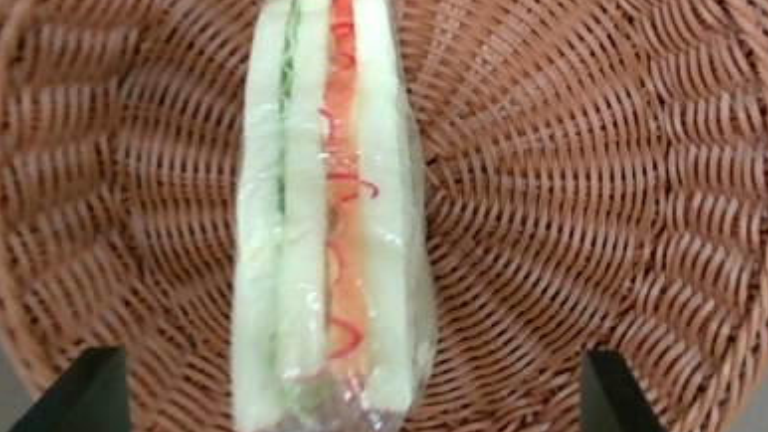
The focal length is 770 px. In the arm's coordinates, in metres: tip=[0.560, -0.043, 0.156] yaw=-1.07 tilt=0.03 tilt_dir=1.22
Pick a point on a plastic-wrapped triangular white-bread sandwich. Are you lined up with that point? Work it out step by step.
Plastic-wrapped triangular white-bread sandwich: at (331, 235)
Going straight down, the gripper lands at: (373, 284)
Offset right in the picture ≈ -0.012 m
Offset up in the picture ≈ 0.011 m
Picture right, in the arm's axes = (cos(yaw), sin(yaw)) = (cos(-1.07), sin(-1.07)) = (0.480, -0.877)
Picture up, in the arm's axes = (-sin(yaw), cos(yaw)) = (0.877, 0.480)
Move = offset right × picture right + offset up × picture up = -0.012 × (0.480, -0.877) + 0.011 × (0.877, 0.480) = (0.004, 0.016) m
Goal = tip + move = (0.560, -0.043) + (0.004, 0.016) = (0.564, -0.027) m
Distance to move = √(0.004² + 0.016²) = 0.016 m
Lined up (within 0.02 m)? 0.016 < 0.02, so yes
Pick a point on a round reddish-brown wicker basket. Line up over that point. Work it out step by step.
Round reddish-brown wicker basket: at (631, 124)
Going straight down, the gripper lands at: (373, 284)
Offset right in the picture ≈ 0.093 m
Offset up in the picture ≈ 0.028 m
Picture right, in the arm's axes = (cos(yaw), sin(yaw)) = (cos(-1.07), sin(-1.07)) = (0.480, -0.877)
Picture up, in the arm's axes = (-sin(yaw), cos(yaw)) = (0.877, 0.480)
Move = offset right × picture right + offset up × picture up = 0.093 × (0.480, -0.877) + 0.028 × (0.877, 0.480) = (0.069, -0.068) m
Goal = tip + move = (0.560, -0.043) + (0.069, -0.068) = (0.629, -0.111) m
Distance to move = √(0.069² + (-0.068)²) = 0.097 m
Lined up already (within 0.02 m)? 0.097 ≥ 0.02, so no
